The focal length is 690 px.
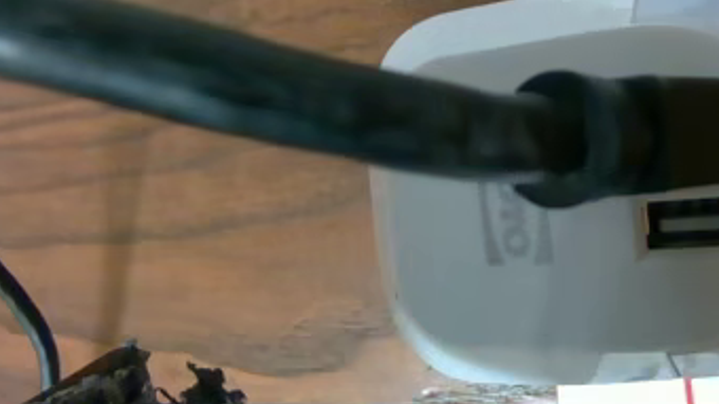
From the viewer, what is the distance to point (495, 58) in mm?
82

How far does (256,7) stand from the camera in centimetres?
17.6

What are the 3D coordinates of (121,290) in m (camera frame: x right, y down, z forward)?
(-0.066, 0.024, 0.211)

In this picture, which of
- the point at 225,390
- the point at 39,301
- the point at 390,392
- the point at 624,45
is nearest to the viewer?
the point at 624,45

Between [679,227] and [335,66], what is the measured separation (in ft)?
0.18

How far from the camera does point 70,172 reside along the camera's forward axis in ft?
0.71

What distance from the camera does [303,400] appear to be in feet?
0.59

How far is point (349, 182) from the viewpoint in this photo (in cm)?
16.7

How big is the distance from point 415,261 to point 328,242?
0.267 ft

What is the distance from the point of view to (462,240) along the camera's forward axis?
8.7 cm

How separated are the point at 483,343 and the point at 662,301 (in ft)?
0.08

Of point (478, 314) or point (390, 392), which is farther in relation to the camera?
point (390, 392)

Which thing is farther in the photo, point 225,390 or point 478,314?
point 225,390

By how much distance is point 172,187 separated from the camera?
0.646 feet

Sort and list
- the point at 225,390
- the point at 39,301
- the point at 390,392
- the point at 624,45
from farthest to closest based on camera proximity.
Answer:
the point at 39,301, the point at 225,390, the point at 390,392, the point at 624,45

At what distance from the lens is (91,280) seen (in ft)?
0.71

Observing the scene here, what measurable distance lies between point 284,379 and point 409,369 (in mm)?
36

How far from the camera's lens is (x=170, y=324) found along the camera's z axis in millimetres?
202

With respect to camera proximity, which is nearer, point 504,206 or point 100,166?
point 504,206

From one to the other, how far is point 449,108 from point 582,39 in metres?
0.05

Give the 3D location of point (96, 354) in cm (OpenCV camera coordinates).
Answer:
(-7.4, 4.3, 21.8)

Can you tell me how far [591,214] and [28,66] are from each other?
0.201 feet

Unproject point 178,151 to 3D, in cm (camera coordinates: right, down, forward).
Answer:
(-4.8, -1.4, 19.4)
